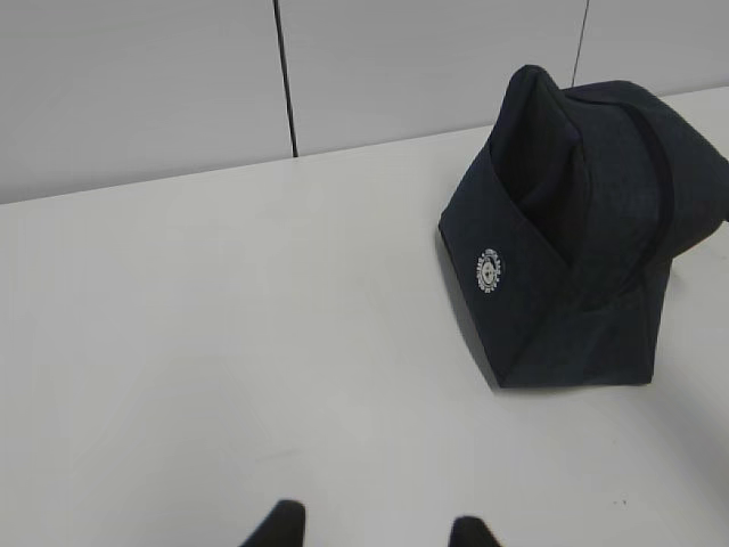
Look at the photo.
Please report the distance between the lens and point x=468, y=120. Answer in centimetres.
about 75.3 centimetres
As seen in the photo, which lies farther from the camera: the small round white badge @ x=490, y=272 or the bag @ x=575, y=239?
the small round white badge
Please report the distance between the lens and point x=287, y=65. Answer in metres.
about 0.641 metres
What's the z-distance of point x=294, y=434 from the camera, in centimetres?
about 40.8 centimetres
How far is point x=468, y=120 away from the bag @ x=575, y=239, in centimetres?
about 43.0 centimetres
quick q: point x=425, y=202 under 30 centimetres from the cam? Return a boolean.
false
